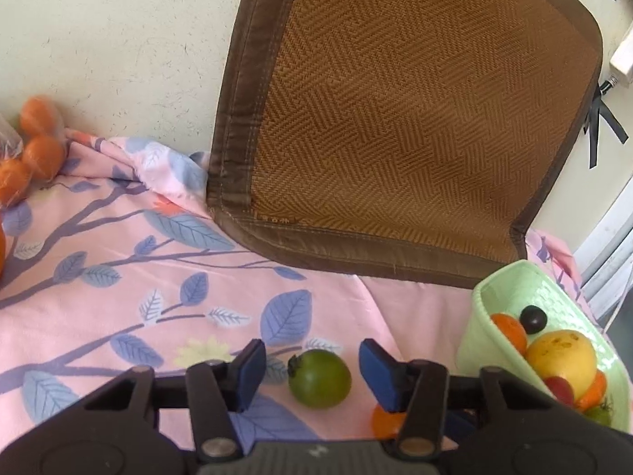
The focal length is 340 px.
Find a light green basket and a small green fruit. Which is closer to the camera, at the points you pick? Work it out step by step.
Light green basket: pixel (516, 288), depth ≈ 27.8 cm
Small green fruit: pixel (320, 378), depth ≈ 14.2 cm
Depths: 14.2 < 27.8
Answer: small green fruit
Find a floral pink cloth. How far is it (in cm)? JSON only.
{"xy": [130, 297], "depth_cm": 15.9}
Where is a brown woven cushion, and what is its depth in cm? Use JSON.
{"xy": [399, 118], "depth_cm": 25.7}
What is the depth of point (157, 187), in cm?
22.9
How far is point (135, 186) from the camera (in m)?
0.230
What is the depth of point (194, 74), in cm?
21.7
